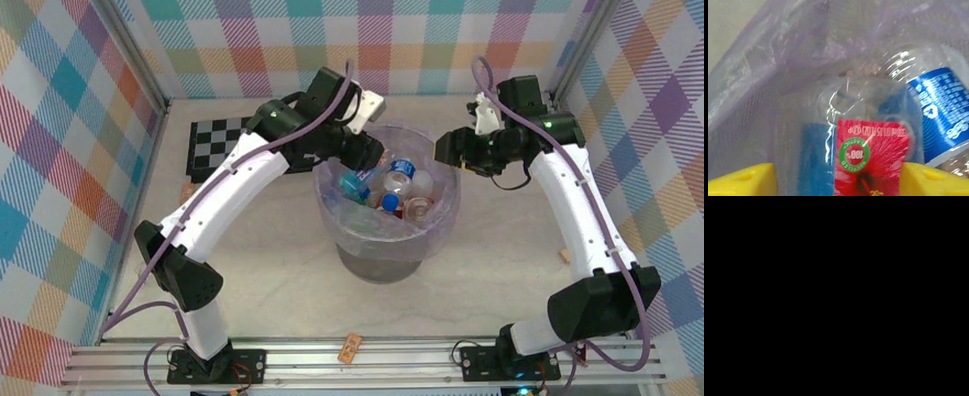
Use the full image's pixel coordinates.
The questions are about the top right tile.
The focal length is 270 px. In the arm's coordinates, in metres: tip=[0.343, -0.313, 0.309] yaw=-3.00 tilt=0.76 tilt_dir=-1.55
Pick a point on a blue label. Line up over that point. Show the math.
Blue label: at (948, 110)
Going straight down, the gripper lands at: (814, 164)
Error right in the image ≈ 0.061 m
Error up in the image ≈ 0.030 m
Image right, in the arm's axes = (cos(yaw), sin(yaw)) = (cos(-3.00), sin(-3.00)) = (-0.990, -0.141)
Image up, in the arm's axes = (-sin(yaw), cos(yaw)) = (0.141, -0.990)
Move = error right × image right + error up × image up = 0.061 × (-0.990, -0.141) + 0.030 × (0.141, -0.990) = (-0.056, -0.038) m
Goal = tip + move = (0.343, -0.313) + (-0.056, -0.038) = (0.287, -0.351) m
Length of the move = √((-0.056)² + (-0.038)²) = 0.068 m
Lined up before the move (within 0.02 m)? 0.068 ≥ 0.02, so no
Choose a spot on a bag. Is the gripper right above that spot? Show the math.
Bag: at (793, 36)
Going straight down, the gripper lands at: (814, 164)
Error right in the image ≈ -0.017 m
Error up in the image ≈ 0.052 m
Image right, in the arm's axes = (cos(yaw), sin(yaw)) = (cos(-3.00), sin(-3.00)) = (-0.990, -0.141)
Image up, in the arm's axes = (-sin(yaw), cos(yaw)) = (0.141, -0.990)
Move = error right × image right + error up × image up = -0.017 × (-0.990, -0.141) + 0.052 × (0.141, -0.990) = (0.024, -0.049) m
Goal = tip + move = (0.343, -0.313) + (0.024, -0.049) = (0.367, -0.362) m
Length of the move = √(0.024² + (-0.049)²) = 0.055 m
Lined up (within 0.02 m)? 0.055 ≥ 0.02, so no
